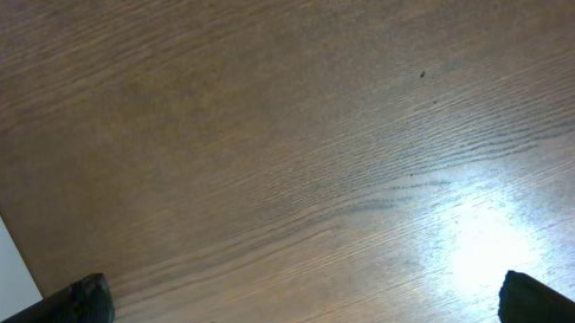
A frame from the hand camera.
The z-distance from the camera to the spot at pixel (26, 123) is 0.280 metres.
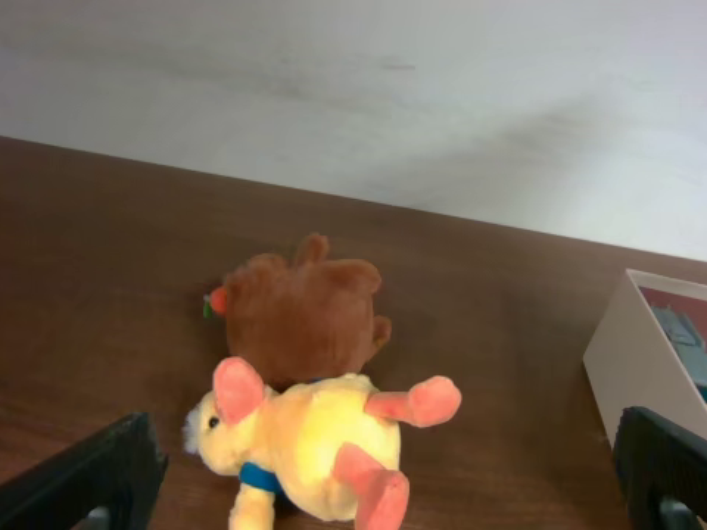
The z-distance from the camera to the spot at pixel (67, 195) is 0.538 metres.
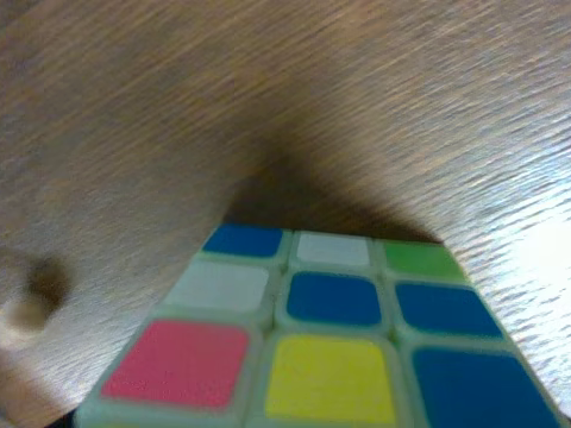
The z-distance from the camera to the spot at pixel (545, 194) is 0.083 metres.
